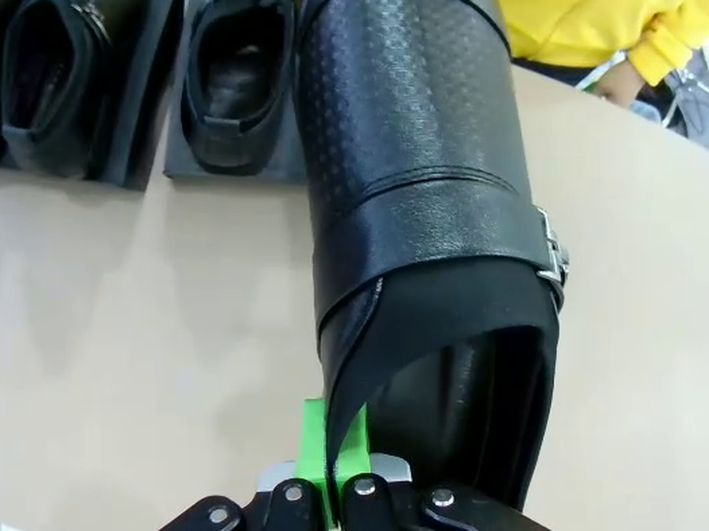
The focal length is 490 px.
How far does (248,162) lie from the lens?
0.371 metres

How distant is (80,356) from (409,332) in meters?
0.396

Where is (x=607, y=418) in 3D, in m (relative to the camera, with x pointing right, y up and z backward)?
(0.289, -0.169, -0.487)

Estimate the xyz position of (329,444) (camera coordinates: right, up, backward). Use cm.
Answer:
(-0.6, -4.4, -11.4)

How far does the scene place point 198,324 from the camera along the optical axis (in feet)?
1.391

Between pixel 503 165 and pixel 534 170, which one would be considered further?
pixel 534 170

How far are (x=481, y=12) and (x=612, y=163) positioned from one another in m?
0.508

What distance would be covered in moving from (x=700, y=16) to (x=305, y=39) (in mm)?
689

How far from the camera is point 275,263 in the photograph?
449 millimetres

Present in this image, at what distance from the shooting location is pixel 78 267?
1.349ft

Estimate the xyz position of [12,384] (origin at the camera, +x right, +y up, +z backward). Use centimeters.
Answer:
(-32.4, -10.9, -37.5)

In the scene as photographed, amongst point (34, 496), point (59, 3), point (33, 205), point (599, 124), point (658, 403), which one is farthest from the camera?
point (599, 124)

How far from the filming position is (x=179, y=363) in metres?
0.414

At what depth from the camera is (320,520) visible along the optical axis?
102mm

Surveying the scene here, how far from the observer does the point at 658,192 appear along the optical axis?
0.567 metres

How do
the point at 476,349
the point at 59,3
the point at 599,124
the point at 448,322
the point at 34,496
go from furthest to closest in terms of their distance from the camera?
the point at 599,124, the point at 34,496, the point at 59,3, the point at 476,349, the point at 448,322

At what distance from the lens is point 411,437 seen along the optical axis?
0.150 m

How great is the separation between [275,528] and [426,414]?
0.072 m

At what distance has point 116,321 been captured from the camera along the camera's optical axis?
1.343 feet

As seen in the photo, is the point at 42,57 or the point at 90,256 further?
the point at 90,256

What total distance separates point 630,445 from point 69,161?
2.079 feet

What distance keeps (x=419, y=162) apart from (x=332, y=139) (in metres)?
0.027

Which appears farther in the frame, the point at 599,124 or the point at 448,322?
the point at 599,124
